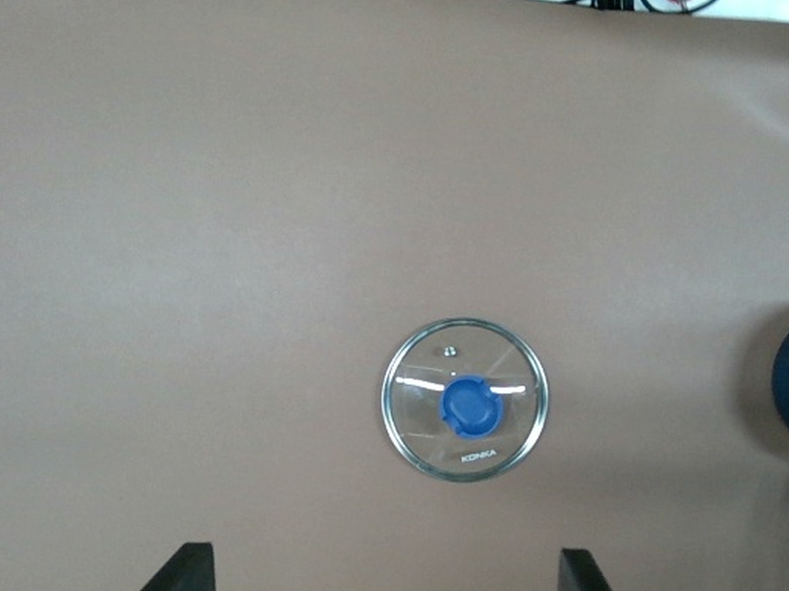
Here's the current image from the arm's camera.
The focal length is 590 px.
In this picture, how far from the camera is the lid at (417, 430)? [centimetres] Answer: About 62.0 cm from the camera.
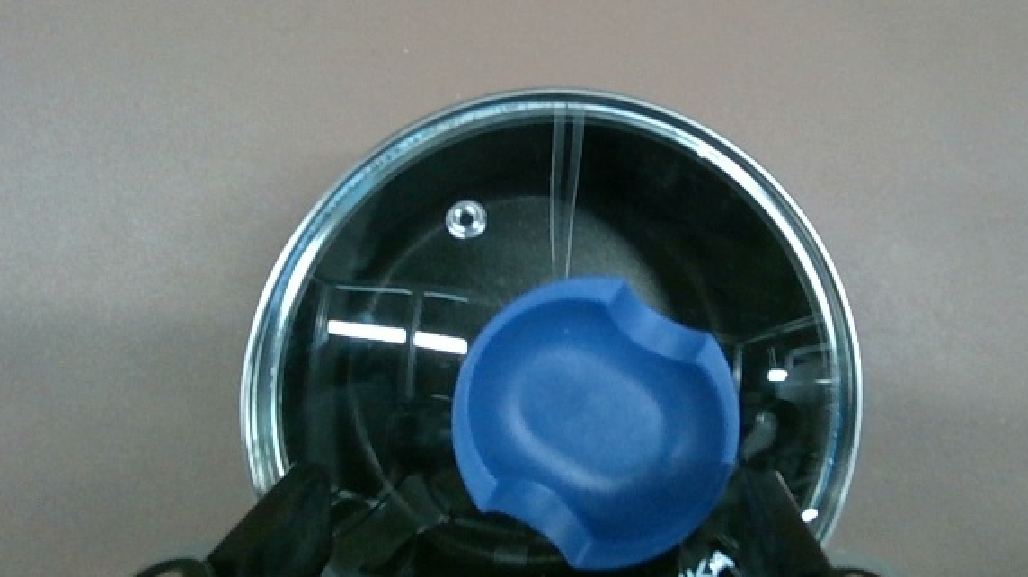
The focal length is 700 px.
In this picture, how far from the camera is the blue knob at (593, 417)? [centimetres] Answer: About 15.2 cm from the camera.
